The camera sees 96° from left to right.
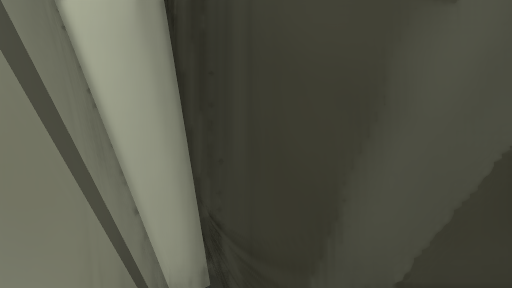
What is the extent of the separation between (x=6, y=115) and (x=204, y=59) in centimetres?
18.9

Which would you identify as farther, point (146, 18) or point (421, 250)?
point (146, 18)

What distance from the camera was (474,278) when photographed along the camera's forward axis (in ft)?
0.252

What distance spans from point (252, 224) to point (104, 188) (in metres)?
0.228

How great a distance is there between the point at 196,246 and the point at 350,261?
2.739ft

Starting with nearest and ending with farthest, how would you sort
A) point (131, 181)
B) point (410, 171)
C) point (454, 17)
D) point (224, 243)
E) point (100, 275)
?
point (454, 17)
point (410, 171)
point (100, 275)
point (224, 243)
point (131, 181)

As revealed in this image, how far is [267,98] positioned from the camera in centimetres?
17.0

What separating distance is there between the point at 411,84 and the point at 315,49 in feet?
0.166

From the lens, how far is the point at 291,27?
0.127m

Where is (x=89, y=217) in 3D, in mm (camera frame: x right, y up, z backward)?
(-175, -77, -242)

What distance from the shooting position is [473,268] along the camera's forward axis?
0.076 metres

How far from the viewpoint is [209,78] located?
0.286 metres

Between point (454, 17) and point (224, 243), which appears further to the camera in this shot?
point (224, 243)

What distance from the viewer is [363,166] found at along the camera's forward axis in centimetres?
10.6

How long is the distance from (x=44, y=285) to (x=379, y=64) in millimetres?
211

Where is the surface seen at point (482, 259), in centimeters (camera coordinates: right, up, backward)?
(7.2, -3.7, -7.3)

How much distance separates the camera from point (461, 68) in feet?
0.218

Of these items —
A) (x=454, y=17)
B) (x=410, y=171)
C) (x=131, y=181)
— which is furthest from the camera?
(x=131, y=181)

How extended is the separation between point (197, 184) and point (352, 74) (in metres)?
0.571

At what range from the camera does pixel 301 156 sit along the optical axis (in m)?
0.149

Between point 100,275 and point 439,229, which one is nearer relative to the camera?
point 439,229

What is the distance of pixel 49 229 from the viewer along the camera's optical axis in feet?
0.518

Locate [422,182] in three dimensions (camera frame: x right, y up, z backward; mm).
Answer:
(61, -14, -84)
